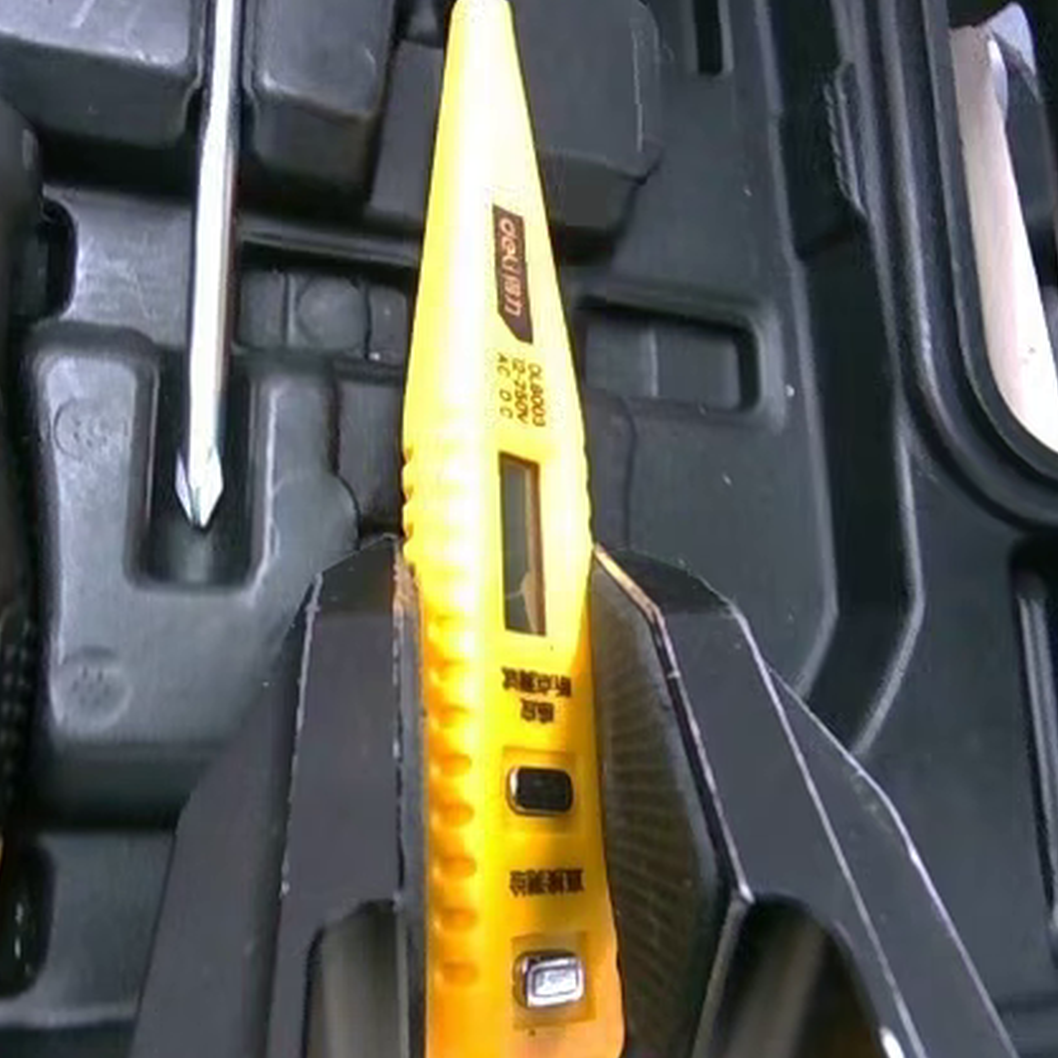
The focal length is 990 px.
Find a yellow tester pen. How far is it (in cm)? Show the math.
Pixel: (496, 447)
Edges: (405, 525), (590, 517)
Size in the image = sqrt((590 - 405)**2 + (525 - 517)**2) = 185 px
True size ~ 1.8 cm
Depth = focal length * true size / size in the image = 990 * 1.8 / 185 = 9.6 cm
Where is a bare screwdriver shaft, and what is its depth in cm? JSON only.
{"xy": [214, 247], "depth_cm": 10.8}
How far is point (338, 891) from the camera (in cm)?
5.7
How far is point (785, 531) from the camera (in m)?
0.132
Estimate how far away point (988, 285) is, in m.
0.147
